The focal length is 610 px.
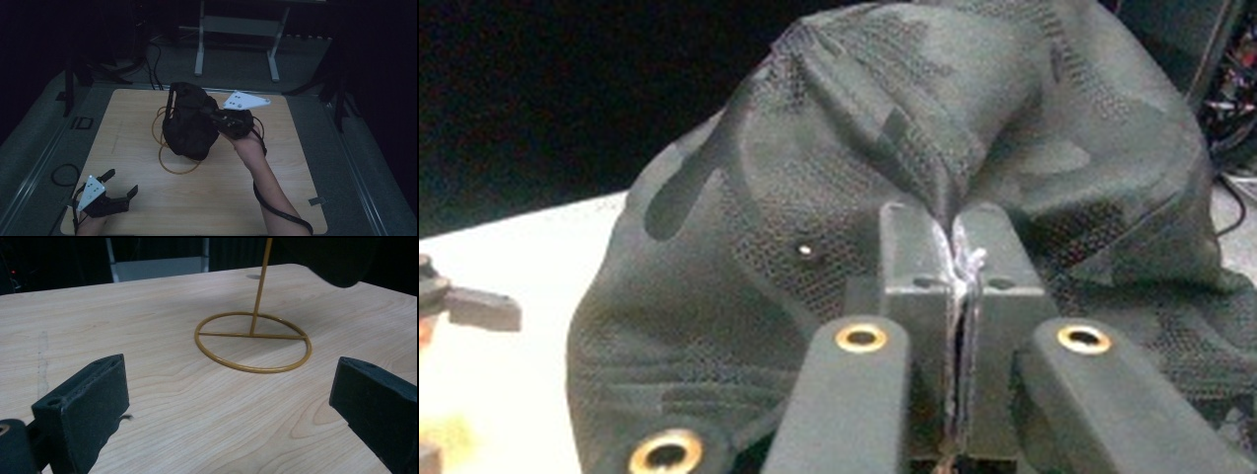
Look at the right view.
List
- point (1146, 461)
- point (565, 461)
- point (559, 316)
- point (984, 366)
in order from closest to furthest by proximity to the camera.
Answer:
point (1146, 461) → point (984, 366) → point (565, 461) → point (559, 316)

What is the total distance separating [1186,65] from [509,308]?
1.447 meters

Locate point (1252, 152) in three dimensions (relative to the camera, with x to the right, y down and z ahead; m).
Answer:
(1.311, -0.269, 1.822)

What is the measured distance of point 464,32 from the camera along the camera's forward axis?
0.927 meters

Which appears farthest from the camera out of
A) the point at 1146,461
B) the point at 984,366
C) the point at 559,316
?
the point at 559,316

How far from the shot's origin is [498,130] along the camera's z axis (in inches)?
40.90

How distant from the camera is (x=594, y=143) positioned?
114.2 centimetres

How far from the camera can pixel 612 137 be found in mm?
1157

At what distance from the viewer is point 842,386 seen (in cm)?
6.7

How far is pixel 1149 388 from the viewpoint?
2.51 inches

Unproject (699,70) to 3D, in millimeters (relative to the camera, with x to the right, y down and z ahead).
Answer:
(-262, -317, 1164)

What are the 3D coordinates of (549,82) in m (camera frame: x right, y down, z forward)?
(-0.481, -0.260, 1.033)

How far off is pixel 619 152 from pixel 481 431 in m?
0.848

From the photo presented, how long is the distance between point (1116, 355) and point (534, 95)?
113.2cm

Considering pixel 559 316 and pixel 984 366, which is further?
pixel 559 316

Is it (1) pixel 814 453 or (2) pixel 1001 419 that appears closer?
(1) pixel 814 453

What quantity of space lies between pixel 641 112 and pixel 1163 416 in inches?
46.85

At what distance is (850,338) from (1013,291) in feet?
0.077

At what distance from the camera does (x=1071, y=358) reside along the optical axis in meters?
0.069

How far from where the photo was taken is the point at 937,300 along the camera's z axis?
0.083m

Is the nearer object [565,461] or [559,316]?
[565,461]

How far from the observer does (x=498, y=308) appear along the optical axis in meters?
0.363

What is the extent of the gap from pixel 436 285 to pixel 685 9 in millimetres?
837
